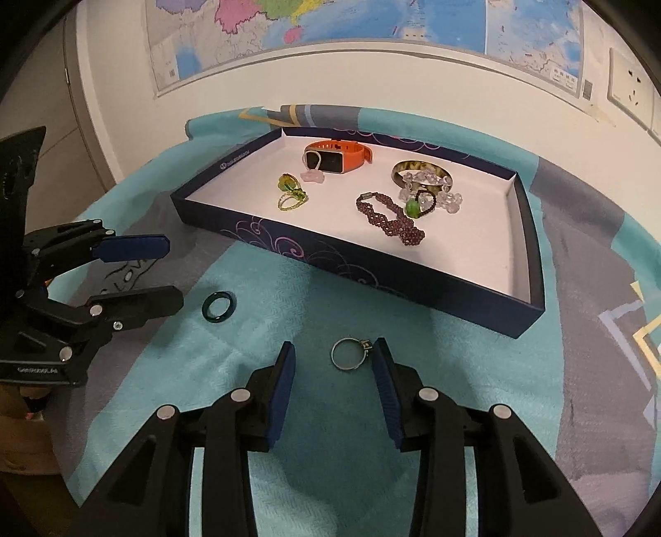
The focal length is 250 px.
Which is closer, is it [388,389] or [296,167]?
[388,389]

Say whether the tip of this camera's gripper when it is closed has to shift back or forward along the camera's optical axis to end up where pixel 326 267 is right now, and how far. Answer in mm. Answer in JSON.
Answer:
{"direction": "forward", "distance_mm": 29}

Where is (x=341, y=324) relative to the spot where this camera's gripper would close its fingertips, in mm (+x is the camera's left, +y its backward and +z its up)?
(-4, -9, 16)

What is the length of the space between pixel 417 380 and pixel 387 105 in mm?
352

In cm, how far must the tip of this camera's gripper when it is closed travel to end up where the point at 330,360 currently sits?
0.5

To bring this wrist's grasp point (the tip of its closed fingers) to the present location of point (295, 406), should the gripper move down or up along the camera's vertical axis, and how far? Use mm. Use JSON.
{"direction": "down", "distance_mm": 21}

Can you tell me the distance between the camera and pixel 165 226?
214 millimetres

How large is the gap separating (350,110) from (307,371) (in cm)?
34.6

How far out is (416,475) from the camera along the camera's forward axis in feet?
0.280

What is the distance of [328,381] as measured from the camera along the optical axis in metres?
0.119

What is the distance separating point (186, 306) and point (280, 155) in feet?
0.741

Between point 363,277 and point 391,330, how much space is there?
0.036 m

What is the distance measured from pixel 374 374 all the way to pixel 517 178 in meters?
0.238

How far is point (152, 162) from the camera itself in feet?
1.219

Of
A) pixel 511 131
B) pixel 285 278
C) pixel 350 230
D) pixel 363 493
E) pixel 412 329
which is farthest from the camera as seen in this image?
pixel 511 131

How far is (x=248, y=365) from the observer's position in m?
0.125

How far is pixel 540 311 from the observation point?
3.84 inches

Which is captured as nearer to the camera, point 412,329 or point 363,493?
point 363,493

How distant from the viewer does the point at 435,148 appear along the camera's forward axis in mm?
225

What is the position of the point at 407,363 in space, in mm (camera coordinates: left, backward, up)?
(-38, -121, -40)

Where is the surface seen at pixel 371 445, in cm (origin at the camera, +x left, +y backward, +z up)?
(-1.7, -9.7, -7.2)

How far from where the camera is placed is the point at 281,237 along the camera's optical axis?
0.513 feet

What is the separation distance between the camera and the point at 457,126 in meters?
0.253

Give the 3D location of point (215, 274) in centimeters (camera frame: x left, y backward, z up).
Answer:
(8.4, -16.9, 0.9)

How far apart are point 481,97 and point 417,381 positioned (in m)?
0.337

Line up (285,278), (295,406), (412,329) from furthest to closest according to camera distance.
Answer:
1. (285,278)
2. (412,329)
3. (295,406)

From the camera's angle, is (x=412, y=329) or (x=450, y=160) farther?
(x=450, y=160)
